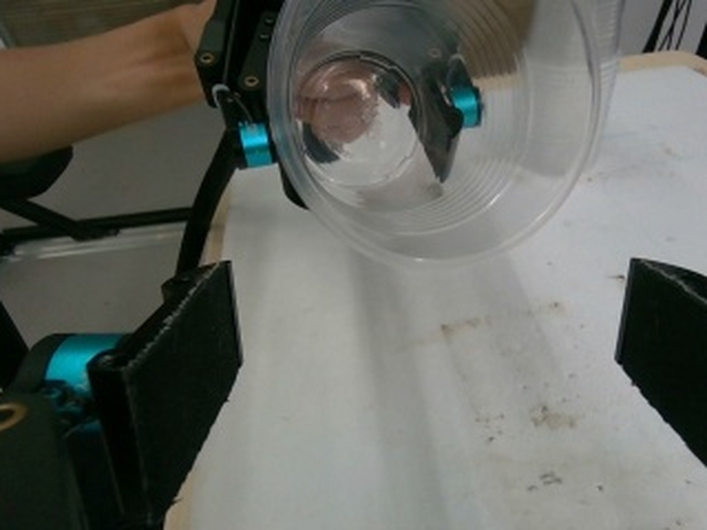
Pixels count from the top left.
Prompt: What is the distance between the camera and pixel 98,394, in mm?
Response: 62 mm.

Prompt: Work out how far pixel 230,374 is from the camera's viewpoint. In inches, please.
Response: 3.7 in.

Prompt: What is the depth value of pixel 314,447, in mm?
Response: 235 mm.

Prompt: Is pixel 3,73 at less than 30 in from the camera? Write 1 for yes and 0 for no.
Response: 1

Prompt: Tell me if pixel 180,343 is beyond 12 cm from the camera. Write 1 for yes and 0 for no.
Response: 0

